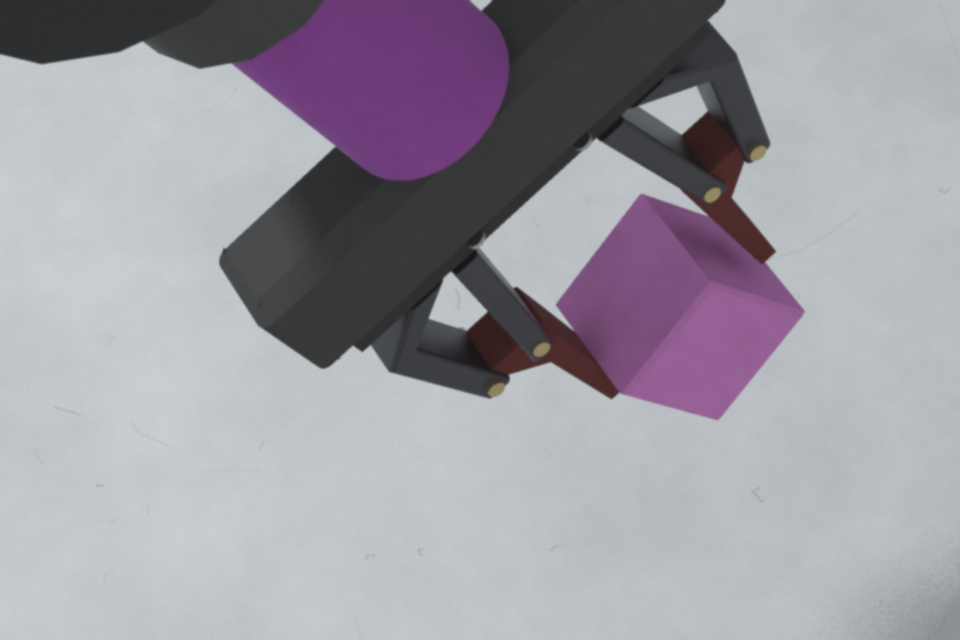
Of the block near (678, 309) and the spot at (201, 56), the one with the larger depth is the block near (678, 309).
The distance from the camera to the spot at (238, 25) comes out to 64.4cm.
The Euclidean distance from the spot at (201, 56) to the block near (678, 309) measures 18.2cm.
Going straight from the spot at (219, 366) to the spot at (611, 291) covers 23.4cm.
